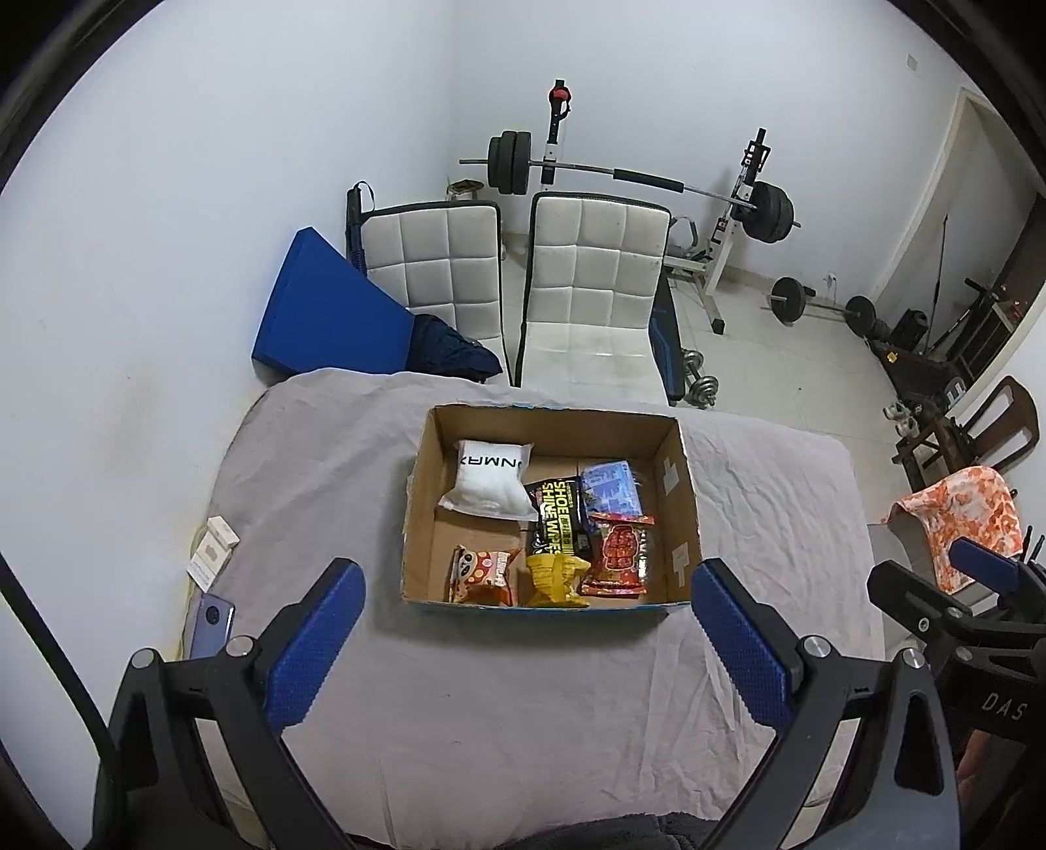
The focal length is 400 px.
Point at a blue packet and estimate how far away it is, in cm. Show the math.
Position in the image: (610, 488)
Edges: (583, 497), (636, 487)
Size in pixels = √((636 - 583)² + (497 - 487)²) = 54 px
Real size ≈ 7.6 cm
Distance from the camera = focal length × real size / size in pixels = 400 × 7.6 / 54 = 56.3 cm
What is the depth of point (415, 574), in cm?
44.5
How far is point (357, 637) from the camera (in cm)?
44.3
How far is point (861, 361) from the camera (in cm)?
200.4
